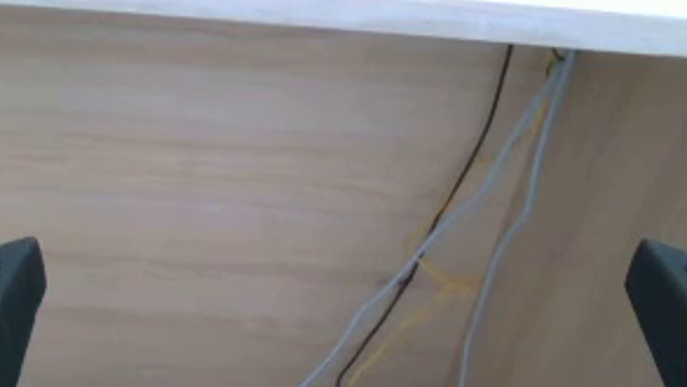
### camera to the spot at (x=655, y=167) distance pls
68.7 cm

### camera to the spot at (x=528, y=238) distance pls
94.2 cm

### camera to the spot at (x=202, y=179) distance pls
96.9 cm

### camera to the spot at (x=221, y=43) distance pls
86.0 cm

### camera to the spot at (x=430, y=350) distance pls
118.8 cm

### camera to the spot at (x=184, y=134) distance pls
92.7 cm

